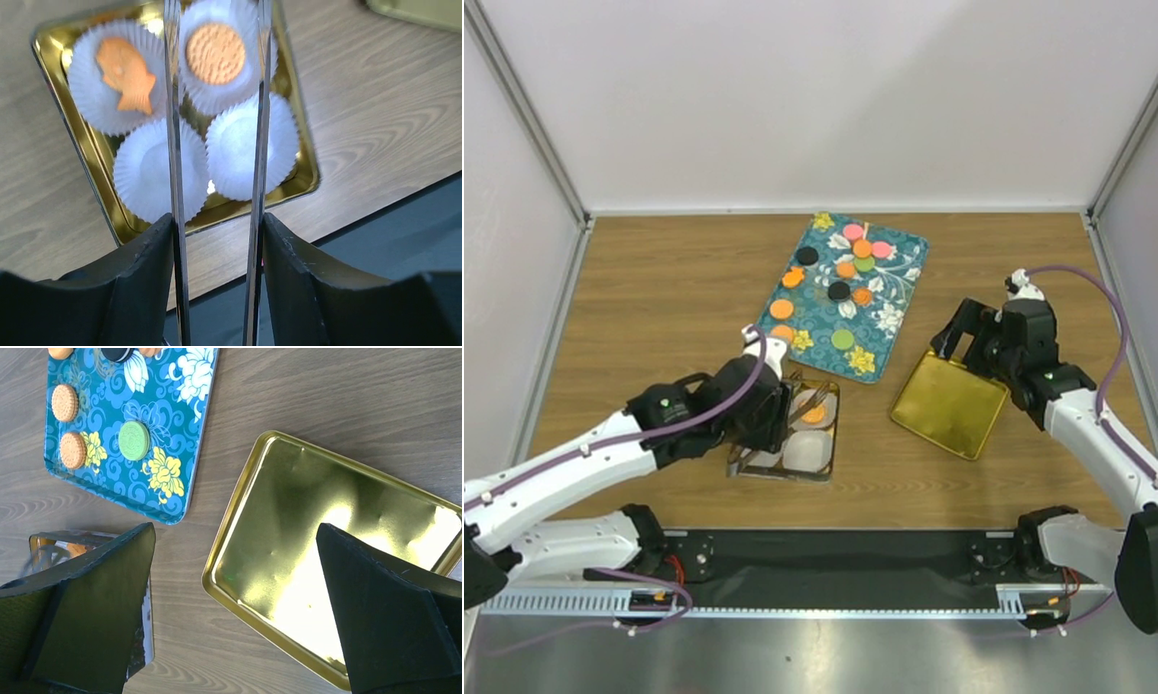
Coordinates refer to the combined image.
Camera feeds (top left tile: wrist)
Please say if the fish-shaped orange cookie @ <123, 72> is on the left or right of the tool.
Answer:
Left
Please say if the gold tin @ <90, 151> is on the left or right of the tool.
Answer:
Left
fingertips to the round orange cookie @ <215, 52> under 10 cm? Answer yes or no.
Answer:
No
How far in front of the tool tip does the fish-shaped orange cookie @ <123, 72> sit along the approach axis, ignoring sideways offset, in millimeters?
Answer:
132 mm
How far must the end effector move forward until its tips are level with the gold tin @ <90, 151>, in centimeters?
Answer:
8.5 cm
